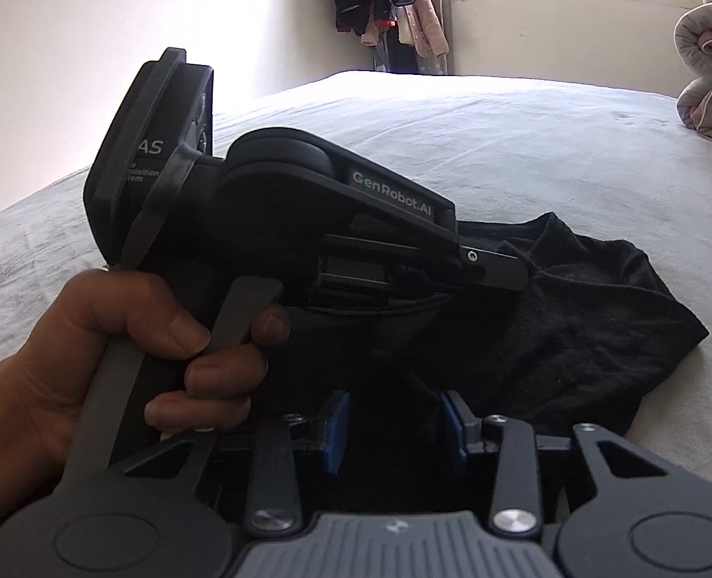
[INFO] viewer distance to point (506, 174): 0.4m
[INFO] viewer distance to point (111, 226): 0.1m
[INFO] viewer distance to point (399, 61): 2.3m
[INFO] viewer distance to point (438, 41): 2.1m
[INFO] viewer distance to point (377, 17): 2.0m
